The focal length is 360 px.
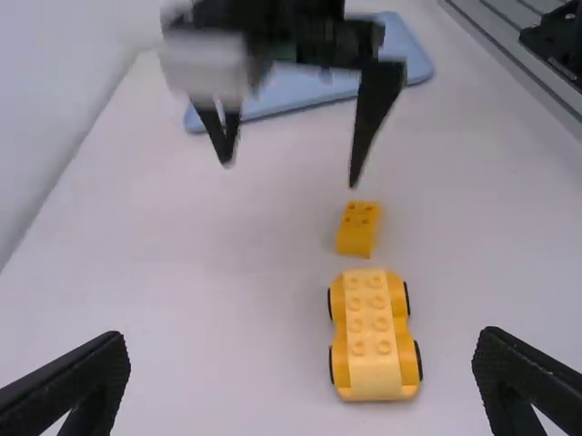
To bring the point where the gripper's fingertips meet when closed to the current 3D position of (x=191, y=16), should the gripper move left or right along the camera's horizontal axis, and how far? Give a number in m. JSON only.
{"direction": "left", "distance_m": 0.048}

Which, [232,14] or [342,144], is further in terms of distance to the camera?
[342,144]

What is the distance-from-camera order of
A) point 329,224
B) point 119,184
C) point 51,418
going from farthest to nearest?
1. point 119,184
2. point 329,224
3. point 51,418

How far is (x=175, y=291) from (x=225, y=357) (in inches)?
3.70

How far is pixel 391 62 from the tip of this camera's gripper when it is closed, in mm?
156

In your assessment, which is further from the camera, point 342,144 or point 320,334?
point 342,144

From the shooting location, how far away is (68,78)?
623mm

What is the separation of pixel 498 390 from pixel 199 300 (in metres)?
0.287

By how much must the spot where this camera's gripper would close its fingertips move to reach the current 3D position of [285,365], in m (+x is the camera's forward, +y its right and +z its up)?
(0.179, -0.011, -0.077)

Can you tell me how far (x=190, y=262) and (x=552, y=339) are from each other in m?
0.317

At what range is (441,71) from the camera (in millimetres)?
505

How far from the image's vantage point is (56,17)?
0.624m

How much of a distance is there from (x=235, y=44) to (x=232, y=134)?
0.127 meters

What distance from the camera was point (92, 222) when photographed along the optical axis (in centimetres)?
44.9

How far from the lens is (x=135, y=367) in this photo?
301 mm

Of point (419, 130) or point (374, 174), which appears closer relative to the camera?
point (374, 174)

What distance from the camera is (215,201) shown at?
42.3cm

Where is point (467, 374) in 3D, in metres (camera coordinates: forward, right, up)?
(0.242, 0.116, -0.106)

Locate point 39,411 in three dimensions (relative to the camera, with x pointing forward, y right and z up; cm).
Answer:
(6.5, -4.8, -3.5)

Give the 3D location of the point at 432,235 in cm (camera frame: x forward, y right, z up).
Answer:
(32.4, 12.2, -1.3)

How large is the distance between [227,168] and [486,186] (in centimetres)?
30.2

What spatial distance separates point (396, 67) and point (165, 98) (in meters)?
0.568

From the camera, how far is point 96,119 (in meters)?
0.679

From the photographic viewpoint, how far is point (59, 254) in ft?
1.382

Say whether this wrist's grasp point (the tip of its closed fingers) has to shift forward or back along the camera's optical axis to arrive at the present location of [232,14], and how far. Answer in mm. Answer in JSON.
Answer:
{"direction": "forward", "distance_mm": 59}

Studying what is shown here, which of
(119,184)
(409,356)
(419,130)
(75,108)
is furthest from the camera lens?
(75,108)

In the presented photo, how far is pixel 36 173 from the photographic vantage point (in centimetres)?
52.0
